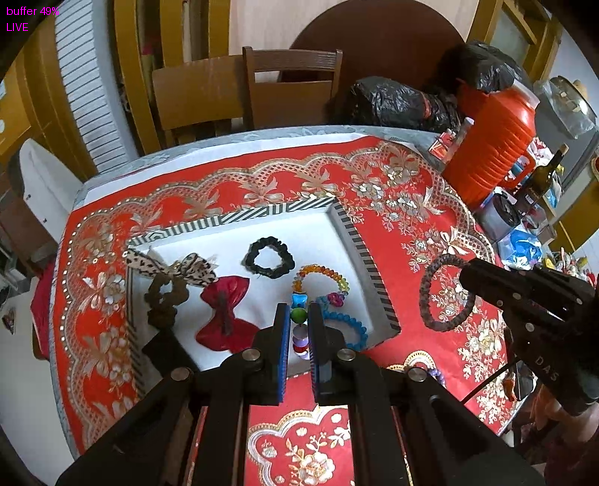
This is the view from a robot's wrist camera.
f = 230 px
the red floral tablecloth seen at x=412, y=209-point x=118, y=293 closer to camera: point x=118, y=293
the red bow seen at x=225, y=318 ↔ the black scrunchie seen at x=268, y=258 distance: 10.6 cm
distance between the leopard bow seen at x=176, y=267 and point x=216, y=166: 23.8 cm
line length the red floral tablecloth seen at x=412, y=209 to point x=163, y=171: 52.1 cm
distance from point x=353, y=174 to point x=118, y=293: 48.4 cm
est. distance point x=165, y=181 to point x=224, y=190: 13.6 cm
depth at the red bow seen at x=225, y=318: 25.7 cm
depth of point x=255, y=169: 42.2 cm
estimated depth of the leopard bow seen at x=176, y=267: 28.2 cm
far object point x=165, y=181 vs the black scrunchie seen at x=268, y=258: point x=165, y=181
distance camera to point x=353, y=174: 45.1 cm
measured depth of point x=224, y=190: 38.6 cm
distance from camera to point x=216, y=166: 41.9 cm
